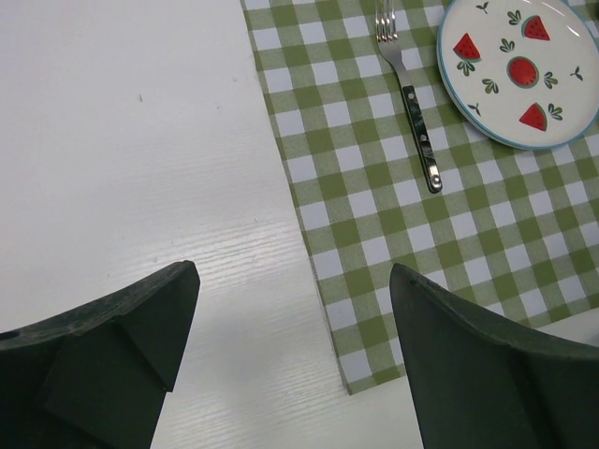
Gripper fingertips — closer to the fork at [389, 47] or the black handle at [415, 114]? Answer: the black handle
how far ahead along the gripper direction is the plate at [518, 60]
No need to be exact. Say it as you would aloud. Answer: thirty-three centimetres
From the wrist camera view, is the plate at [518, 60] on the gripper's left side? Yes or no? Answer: no
